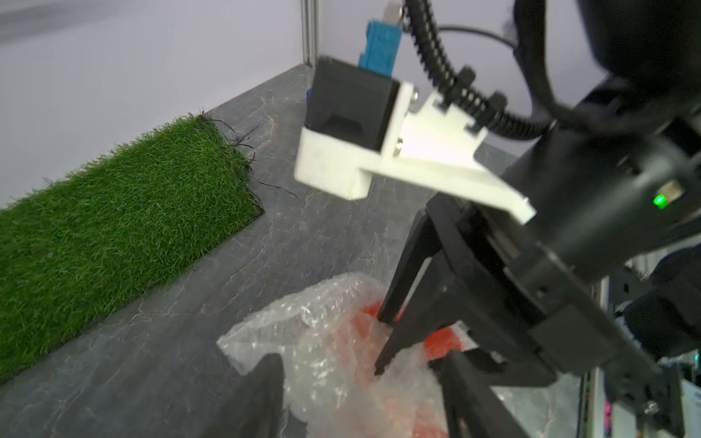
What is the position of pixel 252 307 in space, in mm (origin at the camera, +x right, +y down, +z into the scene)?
(-115, 97, 348)

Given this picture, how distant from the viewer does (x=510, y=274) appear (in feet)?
0.307

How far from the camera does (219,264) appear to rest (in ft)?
1.240

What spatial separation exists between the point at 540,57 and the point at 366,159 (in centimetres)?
6.3

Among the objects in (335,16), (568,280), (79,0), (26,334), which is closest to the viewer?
(568,280)

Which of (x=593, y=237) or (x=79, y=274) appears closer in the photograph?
(x=593, y=237)

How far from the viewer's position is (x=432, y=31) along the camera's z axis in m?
0.093

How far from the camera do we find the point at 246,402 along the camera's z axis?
0.241ft

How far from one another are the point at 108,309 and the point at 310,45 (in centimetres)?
66.8

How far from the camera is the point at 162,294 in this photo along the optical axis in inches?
13.78

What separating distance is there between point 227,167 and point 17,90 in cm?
27.0

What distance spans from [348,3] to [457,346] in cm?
70.8

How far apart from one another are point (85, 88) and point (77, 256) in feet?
0.844

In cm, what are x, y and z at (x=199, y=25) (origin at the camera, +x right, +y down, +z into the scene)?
(-27.1, -32.7, 51.1)

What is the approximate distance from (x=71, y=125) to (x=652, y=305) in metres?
0.795

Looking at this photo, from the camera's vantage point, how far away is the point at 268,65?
0.666 metres

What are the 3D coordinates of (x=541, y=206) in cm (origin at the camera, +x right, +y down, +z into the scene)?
(7.0, -0.5, 10.5)

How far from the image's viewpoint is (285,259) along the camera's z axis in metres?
0.389

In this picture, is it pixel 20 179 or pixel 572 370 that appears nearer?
pixel 572 370

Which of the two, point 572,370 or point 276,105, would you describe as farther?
point 276,105

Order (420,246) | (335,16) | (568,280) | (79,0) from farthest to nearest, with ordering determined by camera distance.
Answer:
(335,16) > (79,0) > (420,246) > (568,280)

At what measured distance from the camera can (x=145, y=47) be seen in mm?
462

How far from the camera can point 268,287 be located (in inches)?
14.34
